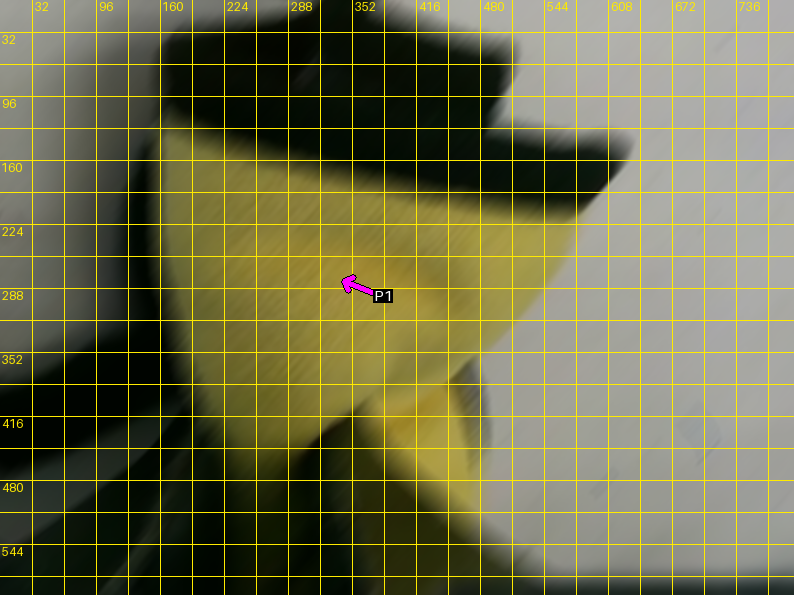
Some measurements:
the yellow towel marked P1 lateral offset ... 11 mm right
